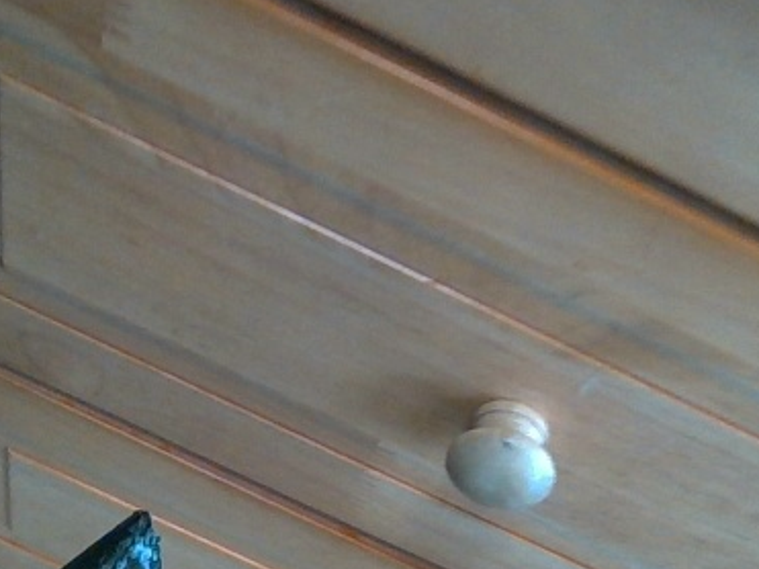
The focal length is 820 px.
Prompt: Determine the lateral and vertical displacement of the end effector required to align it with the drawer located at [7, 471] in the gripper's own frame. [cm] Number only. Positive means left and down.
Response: [15.0, 10.8]

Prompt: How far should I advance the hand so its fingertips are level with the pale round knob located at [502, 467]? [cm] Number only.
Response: 6.6

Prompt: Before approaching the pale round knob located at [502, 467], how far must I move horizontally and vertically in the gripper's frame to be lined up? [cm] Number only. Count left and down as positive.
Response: [-1.1, 4.2]

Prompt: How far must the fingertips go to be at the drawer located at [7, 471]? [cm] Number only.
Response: 23.6

